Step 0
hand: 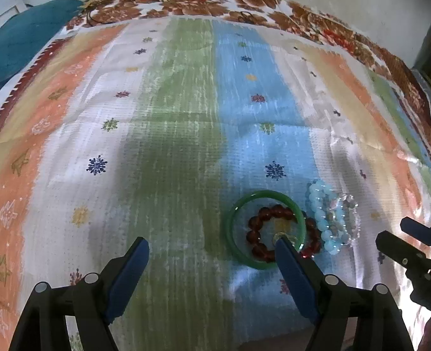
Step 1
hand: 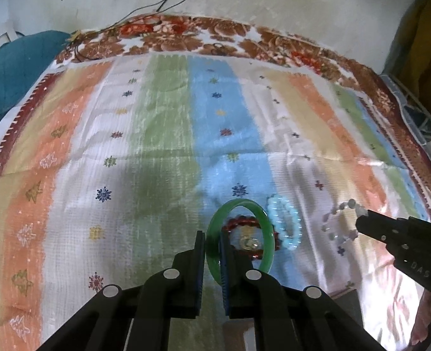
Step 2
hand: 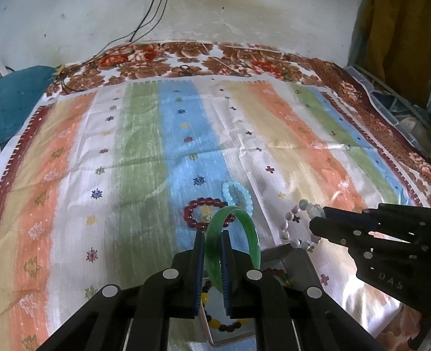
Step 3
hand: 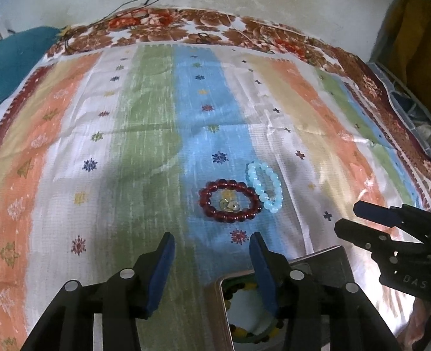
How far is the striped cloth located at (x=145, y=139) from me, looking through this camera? 280 millimetres, roughly.
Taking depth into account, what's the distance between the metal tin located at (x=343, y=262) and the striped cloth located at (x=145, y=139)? It's about 307 millimetres.
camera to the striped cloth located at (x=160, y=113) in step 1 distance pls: Roughly 339 millimetres from the viewpoint.
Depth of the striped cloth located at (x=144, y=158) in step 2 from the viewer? I'd estimate 371 millimetres.
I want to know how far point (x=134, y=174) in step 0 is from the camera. Looks like 179 millimetres.
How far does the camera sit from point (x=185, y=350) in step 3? Looks like 132 millimetres.
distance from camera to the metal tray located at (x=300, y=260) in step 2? I'd estimate 217 millimetres.
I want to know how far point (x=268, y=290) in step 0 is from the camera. 144 millimetres, roughly.
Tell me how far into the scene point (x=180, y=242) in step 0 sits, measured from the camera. Approximately 155 millimetres.
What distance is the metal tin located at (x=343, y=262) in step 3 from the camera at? Somewhere near 158 millimetres.
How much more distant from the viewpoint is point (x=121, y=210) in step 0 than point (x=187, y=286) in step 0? 22 millimetres behind.
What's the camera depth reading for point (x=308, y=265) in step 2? 200 millimetres, roughly.
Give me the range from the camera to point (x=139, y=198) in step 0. 168 millimetres or so.
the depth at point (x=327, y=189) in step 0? The depth is 196 millimetres.
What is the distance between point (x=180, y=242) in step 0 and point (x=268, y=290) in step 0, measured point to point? 89 millimetres or so.
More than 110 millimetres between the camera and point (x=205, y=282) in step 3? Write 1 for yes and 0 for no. 1
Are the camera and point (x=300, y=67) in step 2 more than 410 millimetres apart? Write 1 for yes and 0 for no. 1
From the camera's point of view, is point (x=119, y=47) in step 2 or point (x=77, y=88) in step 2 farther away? Point (x=119, y=47) in step 2 sits farther back.
